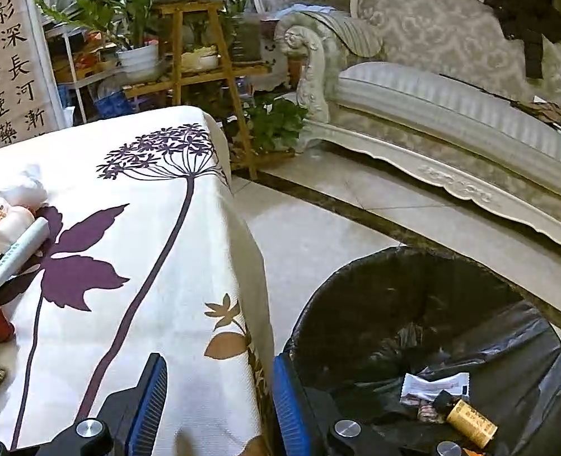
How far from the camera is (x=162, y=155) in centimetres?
29.6

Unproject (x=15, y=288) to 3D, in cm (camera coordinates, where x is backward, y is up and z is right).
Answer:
(-16.5, -3.3, -16.2)

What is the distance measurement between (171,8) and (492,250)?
1453 mm

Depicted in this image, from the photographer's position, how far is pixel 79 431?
60mm

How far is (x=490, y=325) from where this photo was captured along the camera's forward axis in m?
0.29

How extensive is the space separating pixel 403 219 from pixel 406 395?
3.634 ft

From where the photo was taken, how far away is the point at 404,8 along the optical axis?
1588 millimetres

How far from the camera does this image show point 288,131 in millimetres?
1371

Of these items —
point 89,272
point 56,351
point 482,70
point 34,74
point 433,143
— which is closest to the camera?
point 56,351

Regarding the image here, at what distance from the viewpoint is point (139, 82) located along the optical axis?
1.08m

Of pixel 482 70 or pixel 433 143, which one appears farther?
pixel 482 70

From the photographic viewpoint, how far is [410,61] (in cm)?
167.3

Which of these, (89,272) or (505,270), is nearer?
(89,272)

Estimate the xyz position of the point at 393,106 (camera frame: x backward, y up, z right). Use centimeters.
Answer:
(-130.8, 50.1, 47.2)

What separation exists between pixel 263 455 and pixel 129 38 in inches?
52.49

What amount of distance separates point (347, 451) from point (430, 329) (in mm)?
312

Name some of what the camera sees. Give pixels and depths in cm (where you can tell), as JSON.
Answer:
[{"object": "black-lined bin", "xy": [544, 354]}, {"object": "paper scrap", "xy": [435, 385], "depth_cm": 28.1}, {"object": "tiled floor", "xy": [337, 231], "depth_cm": 123.4}, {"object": "wooden stand", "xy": [197, 46], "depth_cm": 112.5}, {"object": "small brown bottle", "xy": [471, 421], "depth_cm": 23.1}, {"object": "cream sofa", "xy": [460, 102], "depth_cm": 118.4}]

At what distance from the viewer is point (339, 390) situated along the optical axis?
0.25 m
